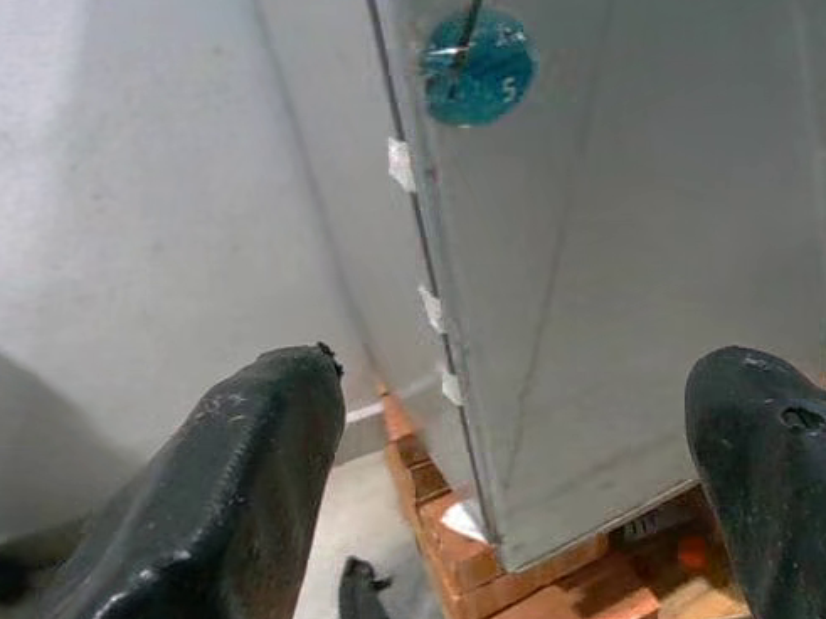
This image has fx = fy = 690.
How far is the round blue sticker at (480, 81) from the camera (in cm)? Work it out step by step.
Real size: about 5.4 cm
Endpoints: (472, 31), (487, 124)
Size in the image = sqrt((487 - 472)^2 + (124 - 31)^2) = 94 px
Distance from the camera = focal length * real size / size in the image = 690 * 5.4 / 94 = 39.6 cm
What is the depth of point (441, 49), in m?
0.390
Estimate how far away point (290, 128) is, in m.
0.845
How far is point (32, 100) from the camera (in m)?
0.737
